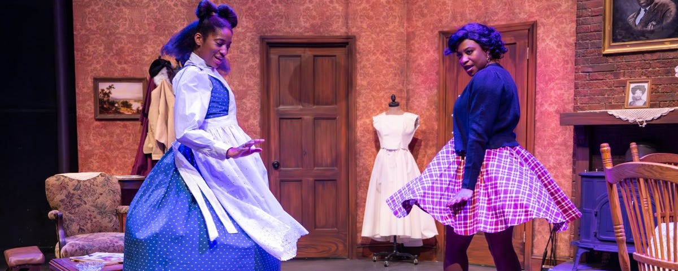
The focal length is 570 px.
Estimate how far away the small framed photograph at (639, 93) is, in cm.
437.9
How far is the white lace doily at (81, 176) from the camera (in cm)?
435.5
